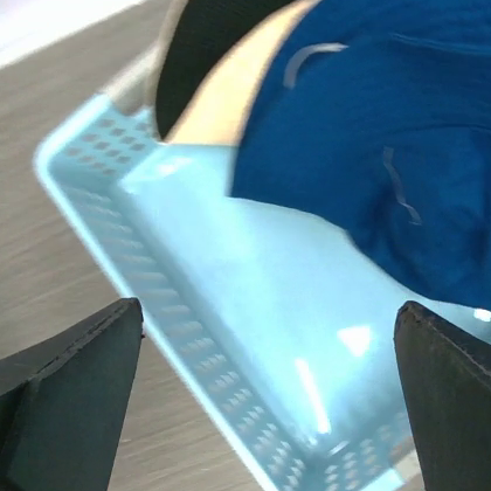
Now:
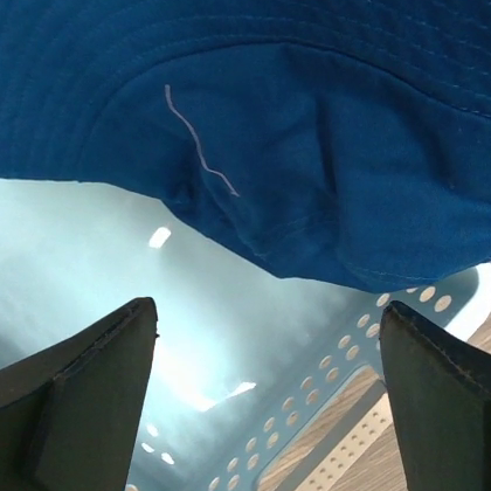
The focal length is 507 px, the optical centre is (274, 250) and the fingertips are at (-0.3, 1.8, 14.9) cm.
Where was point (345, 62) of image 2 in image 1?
out of view
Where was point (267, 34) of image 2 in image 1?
[462, 121]
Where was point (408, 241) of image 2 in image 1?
out of view
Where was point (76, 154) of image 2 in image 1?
[312, 187]
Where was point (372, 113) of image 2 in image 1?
out of view
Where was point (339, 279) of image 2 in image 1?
[476, 300]
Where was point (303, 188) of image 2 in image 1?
[465, 219]
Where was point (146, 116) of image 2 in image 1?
[369, 164]
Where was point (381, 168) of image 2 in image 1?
out of view
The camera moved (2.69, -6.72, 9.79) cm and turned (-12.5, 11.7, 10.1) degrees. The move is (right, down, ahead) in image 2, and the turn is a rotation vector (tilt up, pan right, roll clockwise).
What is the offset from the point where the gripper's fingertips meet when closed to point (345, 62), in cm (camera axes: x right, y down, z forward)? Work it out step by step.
Same point in image 1: out of view, so can't triangulate
Depth by eye ~ 13.3 cm
Right of the camera = (x - centre x) * depth / focal length = (345 - 274) * 13.3 / 507 = 1.9 cm
Down from the camera = (y - centre y) * depth / focal length = (62 - 250) * 13.3 / 507 = -4.9 cm
Offset = (right, down, depth) - fingertips = (1.9, -4.9, 13.3) - (-0.3, 1.8, 14.9) = (2.2, -6.7, -1.6) cm
Between the fingers? no
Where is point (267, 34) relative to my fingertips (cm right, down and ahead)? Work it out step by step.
Same point in image 1: (462, 121)
Lens distortion: small
With the camera's turn undone = (462, 121) rotated by (12.5, -11.7, -10.1) degrees = (327, -20)
Parallax in x = 327 - 267 = 60 px
Pixels from centre = 327 - 274 = 53 px
Depth = (focal length * move right - pixels from centre * move ahead) / parallax = (507 * 2.69 - 53 * 9.79) / 60 = (1363.83 - 518.87) / 60 = 844.96 / 60 = 14.1 cm
Right of the camera = (x - centre x) * depth / focal length = (267 - 274) * 14.1 / 507 = -0.2 cm
Down from the camera = (y - centre y) * depth / focal length = (34 - 250) * 14.1 / 507 = -6.0 cm
Offset = (right, down, depth) - fingertips = (-0.2, -6.0, 14.1) - (-0.3, 1.8, 14.9) = (0.1, -7.8, -0.8) cm
Between the fingers? no
